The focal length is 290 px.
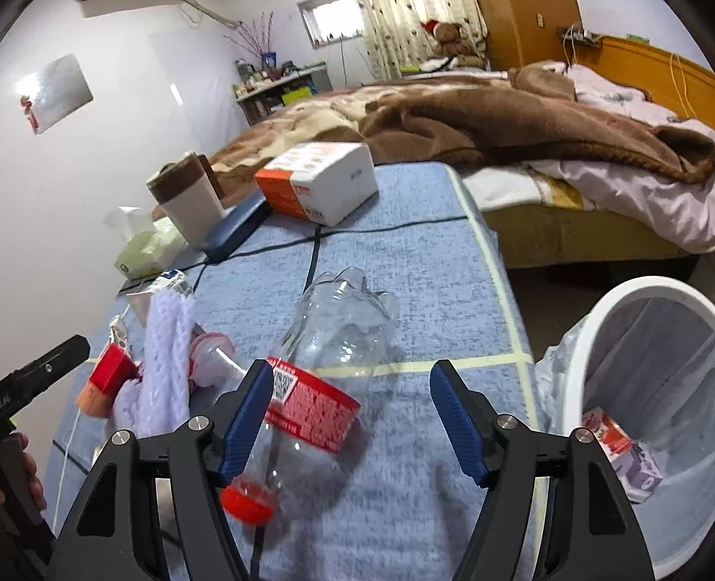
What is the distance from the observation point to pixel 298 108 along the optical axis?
1305mm

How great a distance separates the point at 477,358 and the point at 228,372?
180 mm

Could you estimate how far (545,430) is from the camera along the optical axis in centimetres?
12.5

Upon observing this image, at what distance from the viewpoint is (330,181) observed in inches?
11.18

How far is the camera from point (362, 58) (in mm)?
1888

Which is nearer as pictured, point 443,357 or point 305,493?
point 305,493

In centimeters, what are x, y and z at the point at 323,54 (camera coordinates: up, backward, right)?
(208.0, -188.2, -27.9)

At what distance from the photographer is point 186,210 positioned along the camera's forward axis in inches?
13.28

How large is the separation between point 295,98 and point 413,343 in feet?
7.914

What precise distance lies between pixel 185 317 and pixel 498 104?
62.6 centimetres

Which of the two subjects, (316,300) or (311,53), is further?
(311,53)

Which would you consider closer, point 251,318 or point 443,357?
point 443,357

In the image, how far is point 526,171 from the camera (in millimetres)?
479

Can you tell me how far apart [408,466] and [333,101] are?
1459 mm

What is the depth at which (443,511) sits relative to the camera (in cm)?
11.2

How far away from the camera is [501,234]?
1.634 ft

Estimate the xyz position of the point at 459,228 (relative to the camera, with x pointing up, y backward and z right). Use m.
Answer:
(0.058, -0.255, 0.096)

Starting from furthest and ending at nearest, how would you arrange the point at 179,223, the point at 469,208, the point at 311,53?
the point at 311,53 > the point at 179,223 > the point at 469,208

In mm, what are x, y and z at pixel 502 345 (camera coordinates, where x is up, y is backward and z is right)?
(-35, -168, 94)

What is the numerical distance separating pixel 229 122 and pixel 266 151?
1.619 metres

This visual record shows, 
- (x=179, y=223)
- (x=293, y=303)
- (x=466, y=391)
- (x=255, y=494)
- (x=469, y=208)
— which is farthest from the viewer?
(x=179, y=223)

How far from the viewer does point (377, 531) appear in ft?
0.369

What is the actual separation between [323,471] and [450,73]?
1.808m
